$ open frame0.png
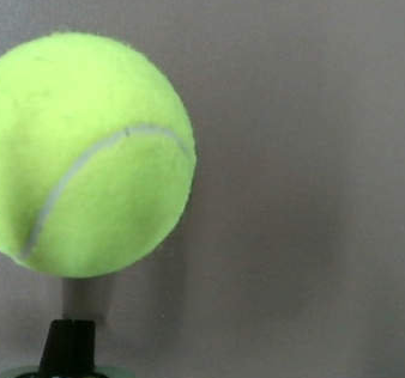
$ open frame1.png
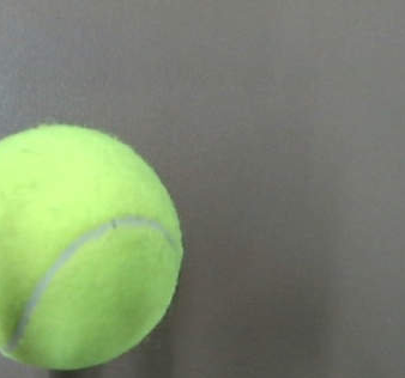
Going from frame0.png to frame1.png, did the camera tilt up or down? up
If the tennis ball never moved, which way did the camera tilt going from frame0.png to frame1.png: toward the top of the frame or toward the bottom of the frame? toward the top of the frame
